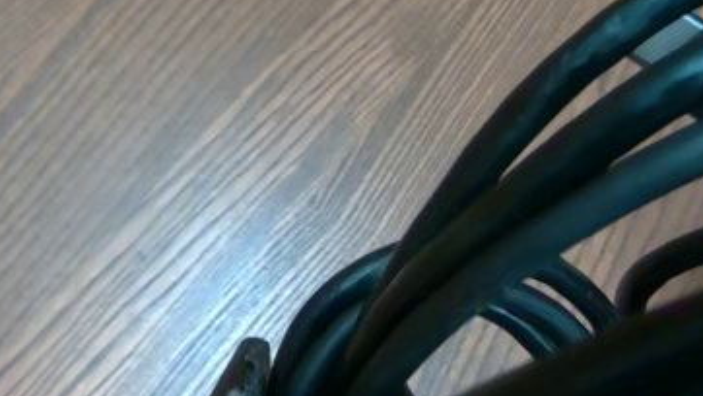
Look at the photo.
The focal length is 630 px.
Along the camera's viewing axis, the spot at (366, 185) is 0.360 m out.
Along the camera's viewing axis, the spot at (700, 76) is 0.065 m out.
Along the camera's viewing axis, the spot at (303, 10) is 0.395 m out.
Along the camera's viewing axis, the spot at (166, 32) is 0.384 m out.
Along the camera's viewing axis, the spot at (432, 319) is 0.074 m out.
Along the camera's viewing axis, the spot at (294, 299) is 0.336 m out.
